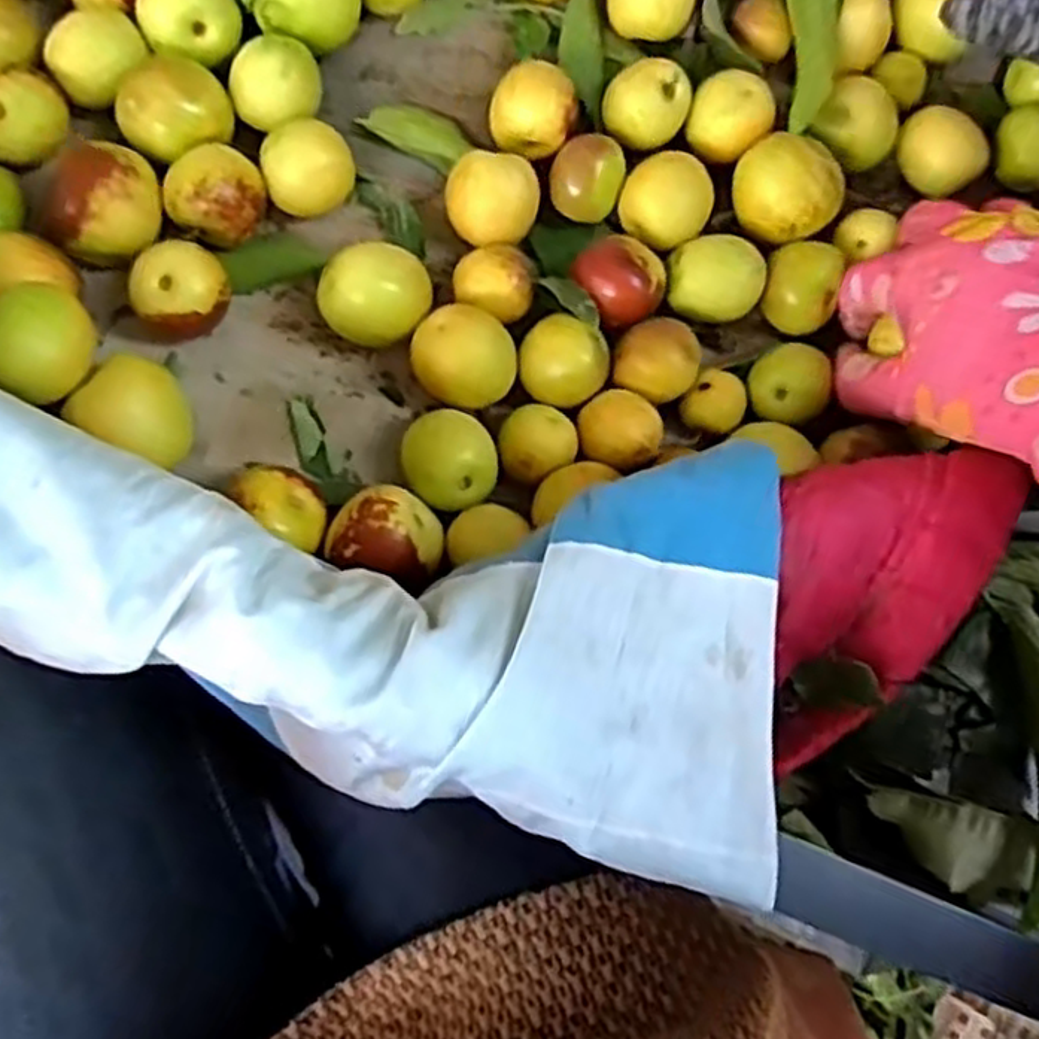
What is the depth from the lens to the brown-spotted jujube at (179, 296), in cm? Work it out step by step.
Edge pixels: (126, 289), (231, 289)
Actual size across the view ≈ 3.8 cm
Apparent size = 231 - 126 = 105 px
Focal length ≈ 970 px
Depth = focal length × actual size / apparent size = 970 × 3.8 / 105 = 35.1 cm
